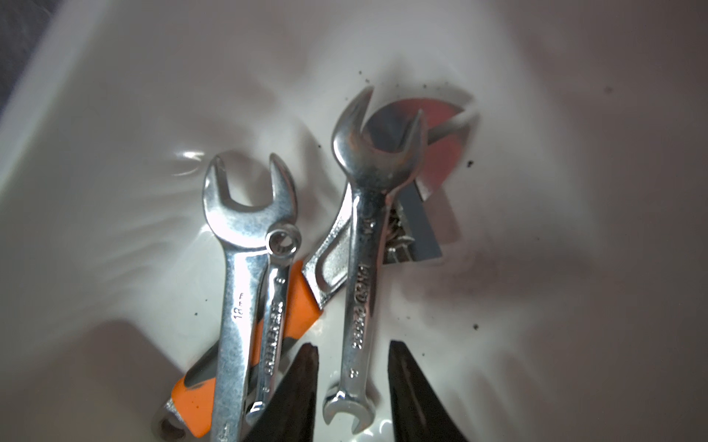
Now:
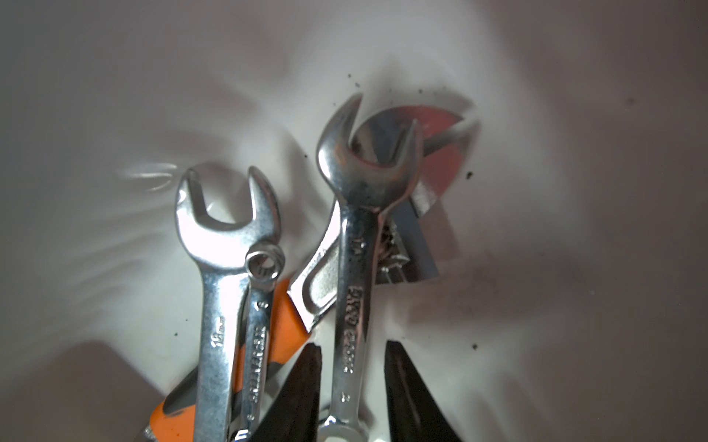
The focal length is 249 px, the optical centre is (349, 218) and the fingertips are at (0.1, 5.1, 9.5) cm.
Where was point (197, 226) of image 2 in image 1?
[221, 208]
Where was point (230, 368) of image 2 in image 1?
[248, 342]
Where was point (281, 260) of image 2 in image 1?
[298, 239]
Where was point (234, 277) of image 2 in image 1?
[254, 255]
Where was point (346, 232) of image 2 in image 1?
[357, 213]
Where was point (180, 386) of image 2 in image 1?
[200, 362]
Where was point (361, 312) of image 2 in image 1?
[369, 290]
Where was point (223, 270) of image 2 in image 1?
[245, 249]
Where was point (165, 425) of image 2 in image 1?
[185, 397]
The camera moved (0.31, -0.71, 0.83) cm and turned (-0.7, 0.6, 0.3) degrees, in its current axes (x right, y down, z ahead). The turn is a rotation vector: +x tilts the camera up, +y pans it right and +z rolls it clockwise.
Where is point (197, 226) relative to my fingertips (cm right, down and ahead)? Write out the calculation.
Same point in image 1: (221, 208)
Lens distortion: small
With the camera's turn undone = (221, 208) rotated by (0.7, -0.6, -0.3) degrees = (218, 206)
Parallax in x = 218 - 197 = 21 px
Pixels from centre = 218 - 349 = -131 px
Depth = (focal length · move right - pixels from centre · move ahead) / parallax = (249 · 0.31 - (-131) · 0.83) / 21 = (77.19 - (-108.73)) / 21 = 185.92 / 21 = 8.9 cm
Right of the camera = (x - centre x) · depth / focal length = (197 - 349) · 8.9 / 249 = -5.4 cm
Down from the camera = (y - centre y) · depth / focal length = (226 - 218) · 8.9 / 249 = 0.3 cm
From the fingertips = (right, down, depth) - fingertips = (-5.4, 0.3, 8.9) - (0.1, 5.1, 9.5) = (-5.5, -4.8, -0.6) cm
Would the fingertips close on that exact spot? no
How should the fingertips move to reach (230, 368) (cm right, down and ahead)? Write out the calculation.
Same point in image 1: (248, 342)
Lens distortion: small
With the camera's turn undone = (248, 342) rotated by (0.7, -0.6, -0.3) degrees = (246, 339)
Parallax in y = 339 - 368 = -29 px
Pixels from centre = 339 - 218 = 121 px
Depth = (focal length · move down - pixels from centre · move ahead) / parallax = (249 · (-0.71) - 121 · 0.83) / (-29) = (-176.79 - 100.43) / (-29) = -277.22 / (-29) = 9.6 cm
Right of the camera ≈ -4.6 cm
Down from the camera ≈ 5.4 cm
From the fingertips = (right, down, depth) - fingertips = (-4.6, 5.4, 9.6) - (0.1, 5.1, 9.5) = (-4.7, 0.3, 0.1) cm
Would the fingertips close on that exact spot? maybe
